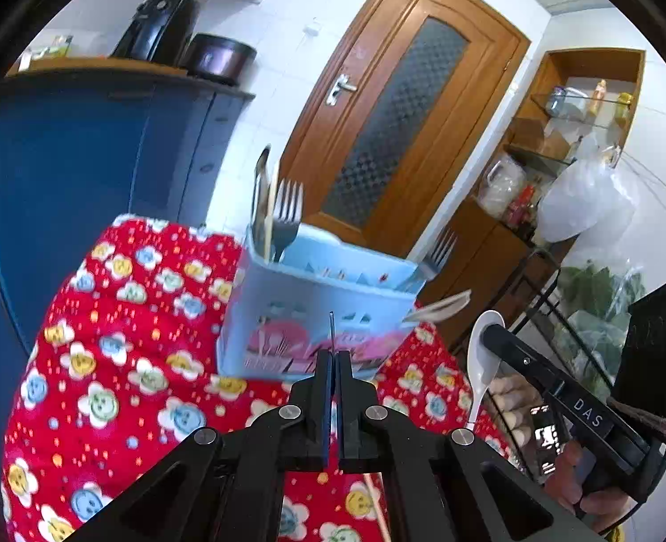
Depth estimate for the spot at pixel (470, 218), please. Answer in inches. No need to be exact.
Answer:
46 inches.
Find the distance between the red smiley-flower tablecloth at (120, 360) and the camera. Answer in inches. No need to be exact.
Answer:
7 inches.
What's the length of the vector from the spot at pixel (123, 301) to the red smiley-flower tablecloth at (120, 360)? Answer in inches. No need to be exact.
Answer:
3 inches.
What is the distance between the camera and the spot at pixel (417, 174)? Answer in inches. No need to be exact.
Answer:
53 inches.
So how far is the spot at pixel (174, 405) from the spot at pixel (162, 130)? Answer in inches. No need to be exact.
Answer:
29 inches.
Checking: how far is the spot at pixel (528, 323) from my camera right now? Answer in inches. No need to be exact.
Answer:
25 inches.
